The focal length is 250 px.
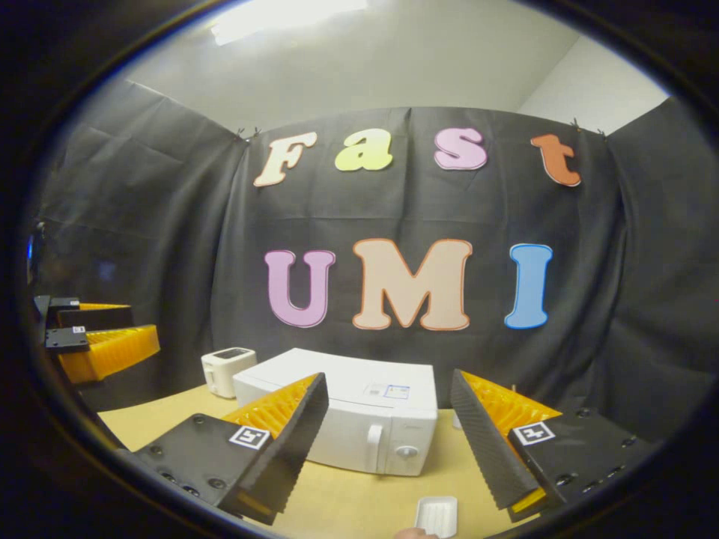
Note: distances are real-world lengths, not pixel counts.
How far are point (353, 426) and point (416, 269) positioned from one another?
1.809 feet

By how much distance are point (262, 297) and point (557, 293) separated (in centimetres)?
108.2

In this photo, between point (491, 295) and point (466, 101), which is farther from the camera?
point (466, 101)

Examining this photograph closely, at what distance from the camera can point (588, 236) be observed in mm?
560

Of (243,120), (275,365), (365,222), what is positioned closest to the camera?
(275,365)

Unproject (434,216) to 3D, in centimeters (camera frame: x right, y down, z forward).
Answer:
(24.5, -20.2, 75.6)

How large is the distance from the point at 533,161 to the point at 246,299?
1.282 m

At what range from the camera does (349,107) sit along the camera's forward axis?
1.169 meters

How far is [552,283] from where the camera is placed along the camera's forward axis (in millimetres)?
616

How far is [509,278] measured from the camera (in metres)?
0.667

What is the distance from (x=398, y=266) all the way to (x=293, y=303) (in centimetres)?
40.2

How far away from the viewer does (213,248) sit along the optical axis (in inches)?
36.25

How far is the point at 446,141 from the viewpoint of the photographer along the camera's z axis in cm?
75.9

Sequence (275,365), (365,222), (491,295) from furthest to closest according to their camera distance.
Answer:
1. (365,222)
2. (491,295)
3. (275,365)

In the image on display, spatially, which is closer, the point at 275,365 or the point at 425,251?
the point at 275,365

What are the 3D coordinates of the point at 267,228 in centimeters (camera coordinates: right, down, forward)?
(-37.4, -18.6, 91.2)

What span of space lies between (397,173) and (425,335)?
648 millimetres

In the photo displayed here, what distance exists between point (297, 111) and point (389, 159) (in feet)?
2.857

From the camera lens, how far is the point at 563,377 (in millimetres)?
565

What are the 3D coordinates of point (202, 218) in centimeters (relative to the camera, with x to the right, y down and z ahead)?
(-68.9, -25.2, 85.9)

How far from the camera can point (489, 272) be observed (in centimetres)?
68.7

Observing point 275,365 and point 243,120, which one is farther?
point 243,120

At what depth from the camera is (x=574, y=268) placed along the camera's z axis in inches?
23.02
